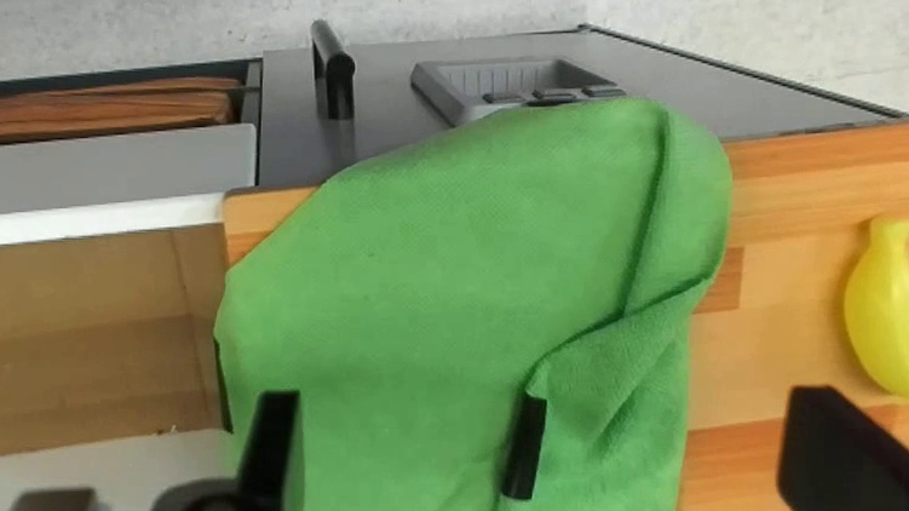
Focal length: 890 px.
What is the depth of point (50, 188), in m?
0.421
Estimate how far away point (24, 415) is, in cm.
50.3
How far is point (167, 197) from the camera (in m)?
0.393
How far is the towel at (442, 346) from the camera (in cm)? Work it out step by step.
Physical span ~ 20.8 cm
Endpoints: (218, 318), (686, 378)
Span in pixels = sqrt((686 - 218)**2 + (378 - 318)**2) = 472 px
Distance from the camera = focal length * physical span / span in pixels = 890 * 20.8 / 472 = 39.2 cm
